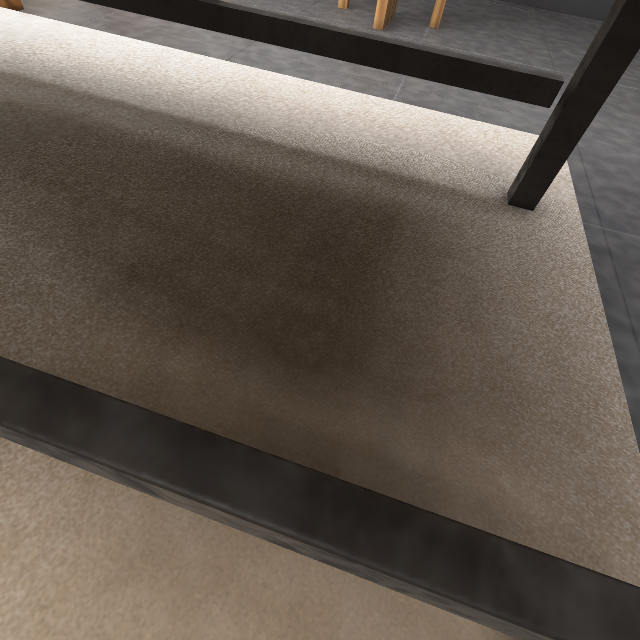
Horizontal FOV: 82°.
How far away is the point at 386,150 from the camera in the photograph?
2.647 ft

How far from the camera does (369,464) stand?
0.381 meters

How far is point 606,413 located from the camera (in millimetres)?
449

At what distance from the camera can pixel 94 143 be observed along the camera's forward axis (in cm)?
70.4

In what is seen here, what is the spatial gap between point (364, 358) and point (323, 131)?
1.985 ft

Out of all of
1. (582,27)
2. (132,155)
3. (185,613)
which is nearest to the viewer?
(185,613)

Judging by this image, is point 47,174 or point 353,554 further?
point 47,174

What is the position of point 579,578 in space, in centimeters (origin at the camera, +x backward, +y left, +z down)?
(-15.5, -11.0, 10.9)

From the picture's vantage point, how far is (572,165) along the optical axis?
881 mm

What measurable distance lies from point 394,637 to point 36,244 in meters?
0.636

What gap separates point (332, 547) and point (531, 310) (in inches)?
20.16

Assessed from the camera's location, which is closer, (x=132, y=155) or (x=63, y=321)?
(x=63, y=321)

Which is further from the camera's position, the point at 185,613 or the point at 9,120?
the point at 9,120

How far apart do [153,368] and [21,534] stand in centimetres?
18.0

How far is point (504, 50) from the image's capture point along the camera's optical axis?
4.714 ft

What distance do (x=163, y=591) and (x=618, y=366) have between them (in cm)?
60.6

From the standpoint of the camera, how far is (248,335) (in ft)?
1.528

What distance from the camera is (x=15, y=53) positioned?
922mm

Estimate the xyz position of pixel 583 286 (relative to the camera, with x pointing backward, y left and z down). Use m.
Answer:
(-0.592, -0.426, -0.054)

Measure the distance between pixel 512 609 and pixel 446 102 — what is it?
1196 mm

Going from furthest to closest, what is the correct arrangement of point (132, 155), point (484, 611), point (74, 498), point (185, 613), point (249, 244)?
point (132, 155), point (249, 244), point (74, 498), point (185, 613), point (484, 611)

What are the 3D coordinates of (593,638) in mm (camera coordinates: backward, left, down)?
(-143, -107, 124)

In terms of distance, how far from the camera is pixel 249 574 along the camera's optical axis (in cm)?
31.4
